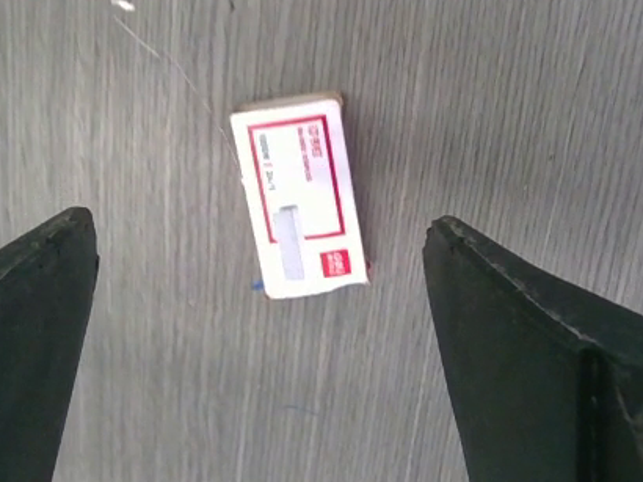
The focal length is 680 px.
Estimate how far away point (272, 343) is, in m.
0.26
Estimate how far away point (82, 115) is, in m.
0.25
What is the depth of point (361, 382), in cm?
26.4
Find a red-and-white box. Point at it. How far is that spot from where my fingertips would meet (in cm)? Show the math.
Where the fingertips would meet: pixel (257, 230), depth ≈ 14.9 cm
Red-and-white box: pixel (286, 131), depth ≈ 22.4 cm
Forward = object depth - fingertip depth = 22.4 - 14.9 = 7.5 cm
Right of the fingertips ≈ 0.8 cm
Down from the fingertips ≈ -2.4 cm
Straight-line distance = √(forward² + right² + down²) = √(7.5² + 0.8² + (-2.4)²) = 7.9 cm
